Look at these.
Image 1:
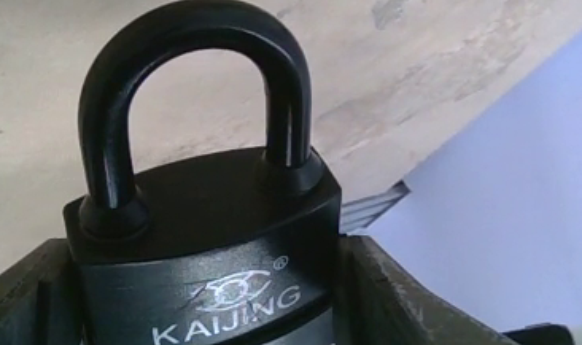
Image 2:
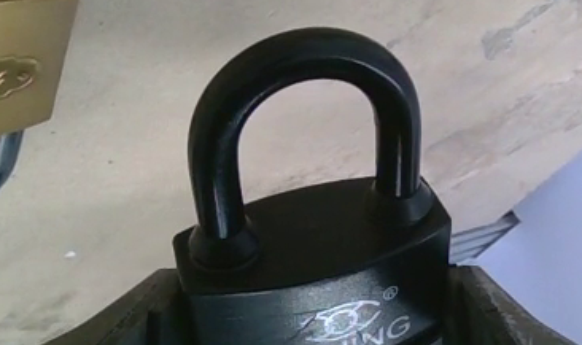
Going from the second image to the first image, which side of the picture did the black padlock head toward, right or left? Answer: left
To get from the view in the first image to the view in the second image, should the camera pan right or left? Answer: left
